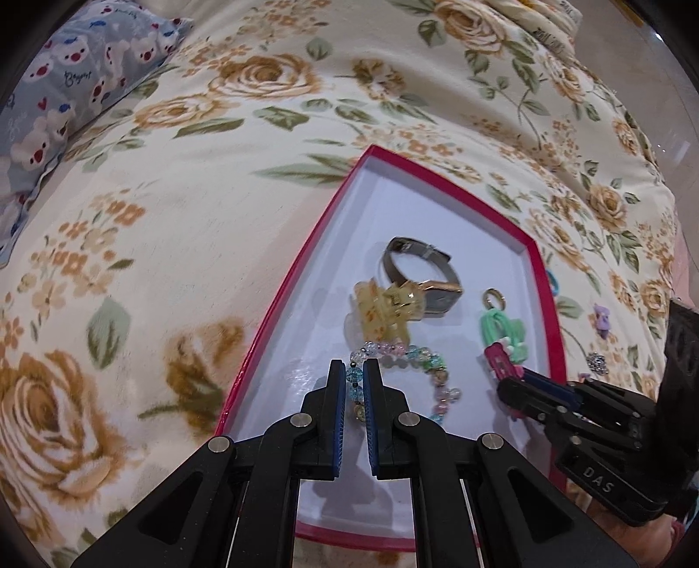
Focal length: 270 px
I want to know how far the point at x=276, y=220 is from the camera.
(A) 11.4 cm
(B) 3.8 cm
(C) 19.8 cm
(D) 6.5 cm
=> (C)
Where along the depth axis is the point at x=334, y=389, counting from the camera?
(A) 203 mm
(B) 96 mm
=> (B)
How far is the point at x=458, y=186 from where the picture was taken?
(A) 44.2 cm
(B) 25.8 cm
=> (B)
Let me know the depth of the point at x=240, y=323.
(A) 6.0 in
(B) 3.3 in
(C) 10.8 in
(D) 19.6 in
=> (A)
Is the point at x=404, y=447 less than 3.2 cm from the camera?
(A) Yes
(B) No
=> (B)
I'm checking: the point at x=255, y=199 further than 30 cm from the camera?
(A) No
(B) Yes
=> (A)
